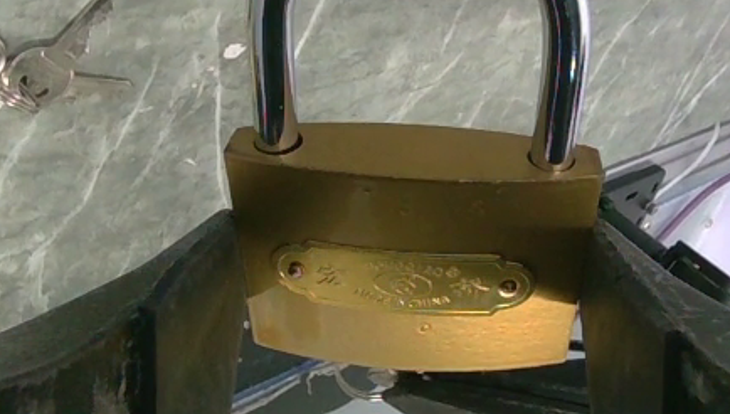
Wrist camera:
the depth at the point at 719,197? Answer: Roughly 70.8 cm.
Which is farther away in this picture, the point at 661,329 or the point at 56,290? Answer: The point at 56,290.
If you measured straight from the point at 177,349 to the point at 661,329 with a ruler, what would you get? Answer: Roughly 6.4 cm.
how far between the point at 719,197 and the point at 500,98 Answer: Roughly 44.1 cm.
